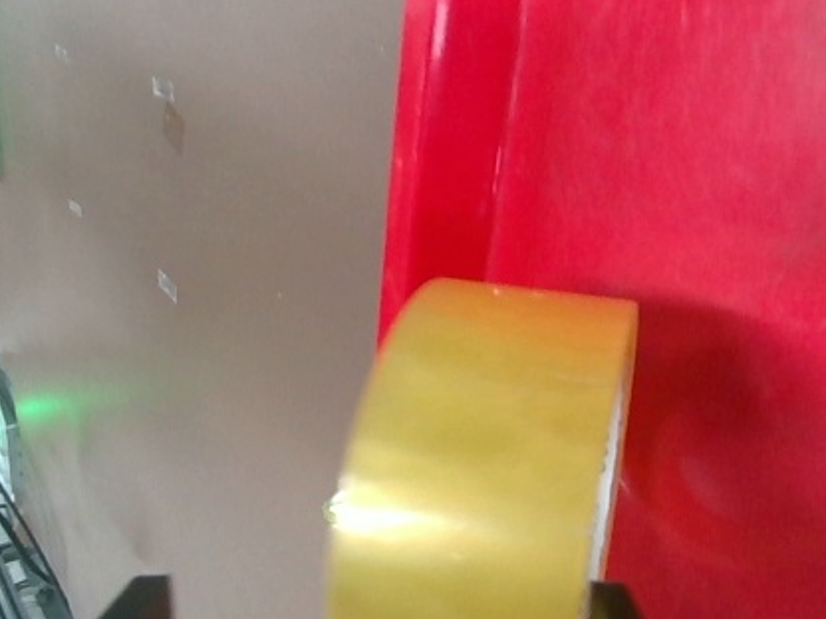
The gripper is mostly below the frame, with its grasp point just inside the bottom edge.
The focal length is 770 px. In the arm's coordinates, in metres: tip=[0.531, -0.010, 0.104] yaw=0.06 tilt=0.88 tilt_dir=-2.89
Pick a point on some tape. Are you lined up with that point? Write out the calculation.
Tape: pixel (483, 502)
Spot straight below the gripper: (387, 604)
Error right in the image ≈ 0.012 m
Error up in the image ≈ 0.023 m
Image right, in the arm's axes = (cos(yaw), sin(yaw)) = (cos(0.06), sin(0.06)) = (0.998, 0.060)
Image up, in the arm's axes = (-sin(yaw), cos(yaw)) = (-0.060, 0.998)
Move = error right × image right + error up × image up = 0.012 × (0.998, 0.060) + 0.023 × (-0.060, 0.998) = (0.011, 0.024) m
New position = tip + move = (0.531, -0.010) + (0.011, 0.024) = (0.542, 0.014) m
Distance to move = √(0.011² + 0.024²) = 0.026 m
Lined up (within 0.02 m)? 0.026 ≥ 0.02, so no
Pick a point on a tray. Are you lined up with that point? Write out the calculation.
Tray: pixel (789, 145)
Spot straight below the gripper: (387, 604)
Error right in the image ≈ 0.028 m
Error up in the image ≈ 0.094 m
Image right, in the arm's axes = (cos(yaw), sin(yaw)) = (cos(0.06), sin(0.06)) = (0.998, 0.060)
Image up, in the arm's axes = (-sin(yaw), cos(yaw)) = (-0.060, 0.998)
Move = error right × image right + error up × image up = 0.028 × (0.998, 0.060) + 0.094 × (-0.060, 0.998) = (0.022, 0.095) m
New position = tip + move = (0.531, -0.010) + (0.022, 0.095) = (0.553, 0.085) m
Distance to move = √(0.022² + 0.095²) = 0.098 m
Lined up (within 0.02 m)? 0.098 ≥ 0.02, so no
